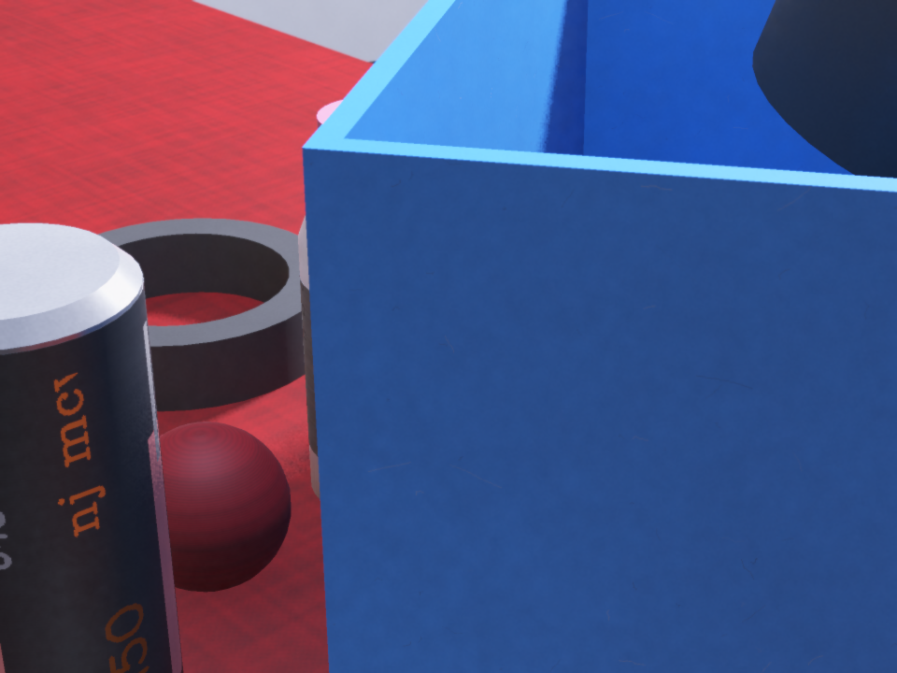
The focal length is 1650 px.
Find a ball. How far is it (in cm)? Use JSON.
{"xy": [221, 505], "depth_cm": 42.5}
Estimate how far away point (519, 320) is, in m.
0.280
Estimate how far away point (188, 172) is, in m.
0.730
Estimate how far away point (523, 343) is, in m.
0.281
